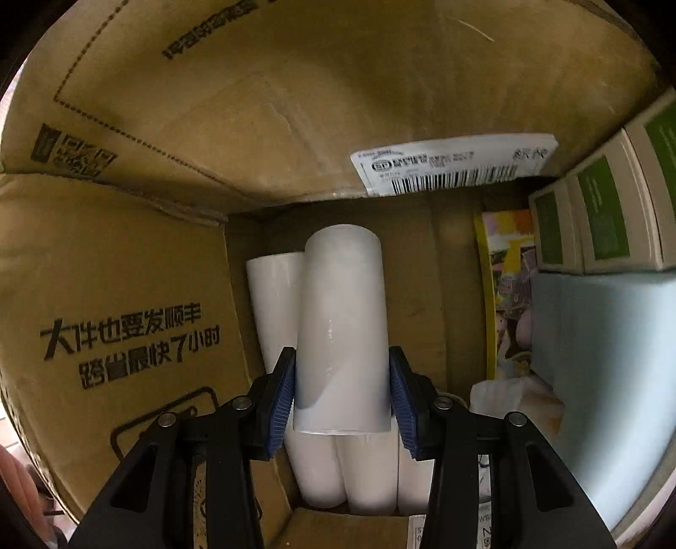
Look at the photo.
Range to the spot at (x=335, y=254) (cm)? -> 11.5 centimetres
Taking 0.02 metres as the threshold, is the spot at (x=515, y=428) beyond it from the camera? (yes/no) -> yes
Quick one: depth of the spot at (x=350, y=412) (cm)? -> 9.1 centimetres
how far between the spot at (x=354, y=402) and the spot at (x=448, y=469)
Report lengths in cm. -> 5.0 centimetres
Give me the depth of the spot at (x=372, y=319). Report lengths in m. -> 0.108 metres
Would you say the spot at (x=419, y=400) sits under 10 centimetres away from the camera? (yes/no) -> yes
